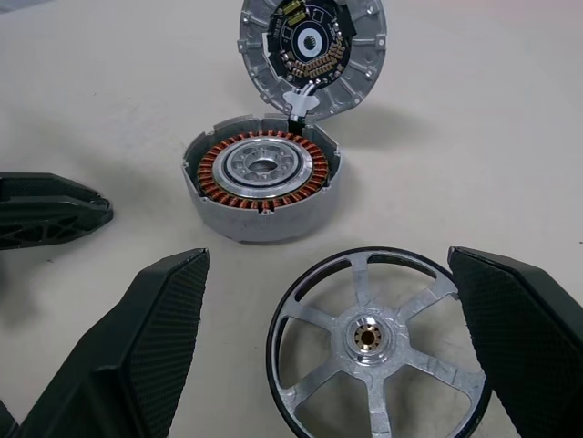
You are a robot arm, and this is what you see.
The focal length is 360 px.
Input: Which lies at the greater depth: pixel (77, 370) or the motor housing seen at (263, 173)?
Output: the motor housing seen at (263, 173)
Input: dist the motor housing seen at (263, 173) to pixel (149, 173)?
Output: 0.091 metres
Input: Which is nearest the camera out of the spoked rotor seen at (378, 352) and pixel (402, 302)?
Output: the spoked rotor seen at (378, 352)
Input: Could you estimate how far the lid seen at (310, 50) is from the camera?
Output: 0.218 metres
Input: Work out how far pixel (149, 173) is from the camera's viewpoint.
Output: 0.249 metres
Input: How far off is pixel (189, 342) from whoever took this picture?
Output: 0.085 metres
